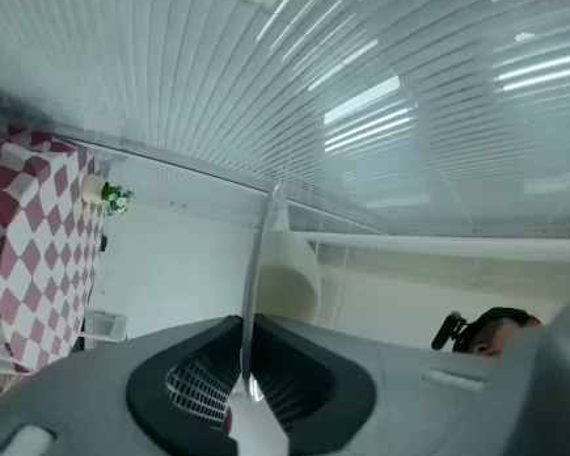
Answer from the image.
(1) how far apart the spot at (292, 274) and the spot at (257, 262)
Solution: That's roughly 28 mm.
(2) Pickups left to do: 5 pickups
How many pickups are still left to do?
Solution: 5 pickups
(3) distance camera the spot at (292, 274)
Solution: Roughly 124 mm.
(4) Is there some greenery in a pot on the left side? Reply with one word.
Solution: Yes
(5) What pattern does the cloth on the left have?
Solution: Red and white checks
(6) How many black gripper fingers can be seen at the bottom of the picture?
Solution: Two
(7) Relative to the camera, is the spot at pixel (114, 164) nearer than the spot at pixel (104, 68)? (Y/N)
Solution: N
(8) Which of these is closer to the viewer: the spot at pixel (143, 121) or the spot at (257, 262)?
Solution: The spot at (257, 262).
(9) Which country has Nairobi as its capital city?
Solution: Kenya
